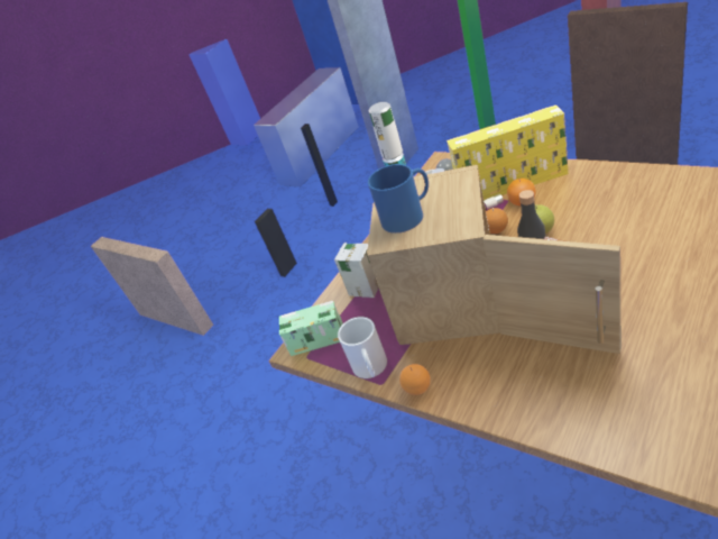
[request] Q: distance between the can at (385, 130) and the box at (515, 151)?
[reply] 0.39m
[request] What's nearer the camera in this picture, the mug at (398, 200) or point (559, 504)?
[reply] The mug at (398, 200)
[request] Give me the range from the camera to the can at (385, 130).
[reply] 1.45m
